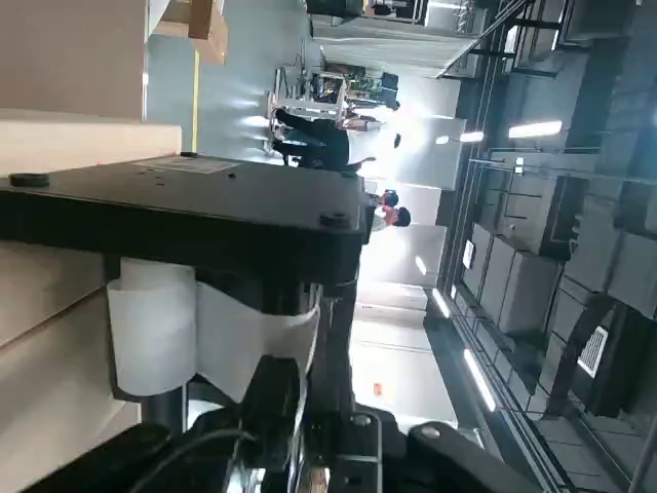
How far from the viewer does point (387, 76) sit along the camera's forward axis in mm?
6295

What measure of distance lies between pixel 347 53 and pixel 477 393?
17.383 ft

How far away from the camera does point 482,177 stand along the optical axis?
6.58 meters

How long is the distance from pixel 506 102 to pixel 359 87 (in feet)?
7.65

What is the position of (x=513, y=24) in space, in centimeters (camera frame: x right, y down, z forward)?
(230.8, -287.4, 498.6)

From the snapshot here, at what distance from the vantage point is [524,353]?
16.694ft

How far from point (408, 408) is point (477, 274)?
239.7 cm

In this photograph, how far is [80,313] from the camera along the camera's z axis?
22.2cm

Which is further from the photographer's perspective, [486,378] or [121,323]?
[486,378]

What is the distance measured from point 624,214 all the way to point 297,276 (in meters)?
4.11

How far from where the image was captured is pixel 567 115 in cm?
474.7

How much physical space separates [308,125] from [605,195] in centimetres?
286.5

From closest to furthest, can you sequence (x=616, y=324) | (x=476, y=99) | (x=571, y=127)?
1. (x=616, y=324)
2. (x=571, y=127)
3. (x=476, y=99)

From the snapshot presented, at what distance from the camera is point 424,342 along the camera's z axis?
6.67 m

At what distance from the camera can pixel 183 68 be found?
204.7 cm

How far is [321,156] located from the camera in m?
4.00

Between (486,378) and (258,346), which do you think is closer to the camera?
(258,346)

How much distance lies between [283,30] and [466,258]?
452.4cm

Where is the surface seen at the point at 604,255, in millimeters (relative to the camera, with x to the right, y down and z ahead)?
(2472, 40, 3571)

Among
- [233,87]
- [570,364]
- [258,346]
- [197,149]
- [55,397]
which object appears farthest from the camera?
[570,364]

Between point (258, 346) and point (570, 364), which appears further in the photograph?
point (570, 364)

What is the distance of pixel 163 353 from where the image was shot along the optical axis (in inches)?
7.32

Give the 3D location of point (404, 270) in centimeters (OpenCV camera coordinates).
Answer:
(125.0, 33.9, 679.0)
